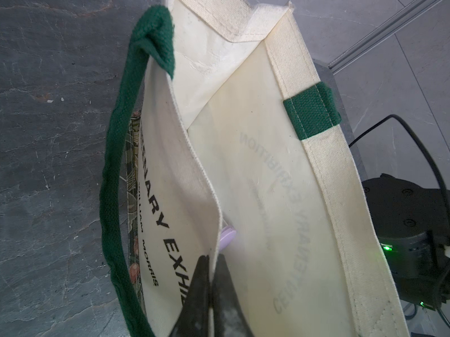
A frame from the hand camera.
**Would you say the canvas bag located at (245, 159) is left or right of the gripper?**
right

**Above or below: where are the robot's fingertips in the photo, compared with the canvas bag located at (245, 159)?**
below

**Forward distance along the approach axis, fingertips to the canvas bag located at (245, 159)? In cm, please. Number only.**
15.1

